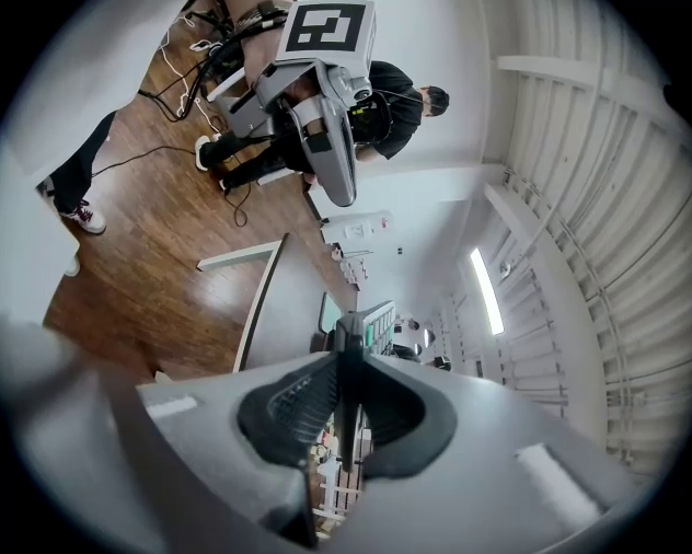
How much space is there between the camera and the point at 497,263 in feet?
6.690

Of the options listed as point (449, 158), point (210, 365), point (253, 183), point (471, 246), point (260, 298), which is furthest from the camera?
point (471, 246)

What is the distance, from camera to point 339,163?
0.129 metres

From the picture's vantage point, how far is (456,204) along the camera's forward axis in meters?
2.174

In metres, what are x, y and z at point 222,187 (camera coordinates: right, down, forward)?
(-0.927, -0.663, 0.977)

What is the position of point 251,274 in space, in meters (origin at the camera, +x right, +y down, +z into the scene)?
(-0.805, -0.021, 1.293)

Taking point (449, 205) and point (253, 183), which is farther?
point (449, 205)

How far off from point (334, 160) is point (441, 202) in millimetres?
2789

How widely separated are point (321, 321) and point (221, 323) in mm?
750

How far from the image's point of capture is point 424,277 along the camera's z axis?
385.5cm

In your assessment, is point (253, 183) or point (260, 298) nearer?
point (260, 298)

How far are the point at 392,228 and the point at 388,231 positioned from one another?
9.0 centimetres

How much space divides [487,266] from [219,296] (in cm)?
361.1

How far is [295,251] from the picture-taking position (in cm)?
70.2

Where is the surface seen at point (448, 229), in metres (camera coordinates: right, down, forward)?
(1.846, -0.856, 2.618)

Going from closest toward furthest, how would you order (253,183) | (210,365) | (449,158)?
(210,365), (253,183), (449,158)

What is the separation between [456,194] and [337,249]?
2236 millimetres

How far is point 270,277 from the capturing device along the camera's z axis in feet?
1.775

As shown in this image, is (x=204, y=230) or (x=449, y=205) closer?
(x=204, y=230)

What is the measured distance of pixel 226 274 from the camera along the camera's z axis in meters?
1.053

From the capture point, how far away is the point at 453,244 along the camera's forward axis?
286.8 cm

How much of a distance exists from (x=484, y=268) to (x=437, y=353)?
163.79 inches

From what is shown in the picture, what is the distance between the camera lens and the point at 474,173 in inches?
60.81
